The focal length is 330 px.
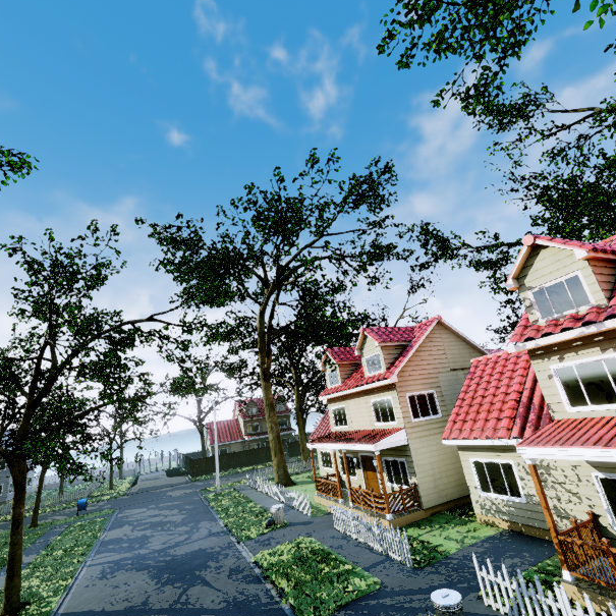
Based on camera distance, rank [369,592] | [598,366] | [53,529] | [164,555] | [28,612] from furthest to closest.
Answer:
[53,529], [164,555], [28,612], [369,592], [598,366]

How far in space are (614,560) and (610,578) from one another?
46 cm

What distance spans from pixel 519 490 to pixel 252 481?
76.4ft

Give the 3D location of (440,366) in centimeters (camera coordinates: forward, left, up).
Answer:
(1849, -746, -328)

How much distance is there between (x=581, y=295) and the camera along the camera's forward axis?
9496mm

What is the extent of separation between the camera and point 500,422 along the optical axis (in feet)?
41.8

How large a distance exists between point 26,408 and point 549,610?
18.7 m

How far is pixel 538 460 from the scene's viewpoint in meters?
11.4

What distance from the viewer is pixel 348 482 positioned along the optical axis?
17566 millimetres

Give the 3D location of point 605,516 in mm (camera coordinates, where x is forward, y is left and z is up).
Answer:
(9027, -8090, -5684)

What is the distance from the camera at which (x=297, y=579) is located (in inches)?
445

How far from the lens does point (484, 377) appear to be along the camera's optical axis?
1547cm

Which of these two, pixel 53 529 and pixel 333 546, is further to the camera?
pixel 53 529

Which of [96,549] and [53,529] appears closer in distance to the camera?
[96,549]

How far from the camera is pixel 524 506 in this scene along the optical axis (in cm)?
1186

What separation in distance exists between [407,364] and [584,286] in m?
9.37

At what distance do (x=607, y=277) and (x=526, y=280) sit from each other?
77.3 inches

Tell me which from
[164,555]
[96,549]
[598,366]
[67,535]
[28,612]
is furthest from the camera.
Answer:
[67,535]

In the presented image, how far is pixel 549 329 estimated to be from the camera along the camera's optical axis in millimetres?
9835

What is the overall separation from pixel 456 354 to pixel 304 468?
21.8 meters

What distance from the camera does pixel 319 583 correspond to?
10693 millimetres

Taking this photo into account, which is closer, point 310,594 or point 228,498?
point 310,594

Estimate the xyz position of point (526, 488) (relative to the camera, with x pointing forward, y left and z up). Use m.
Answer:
(11.80, -7.81, -6.44)
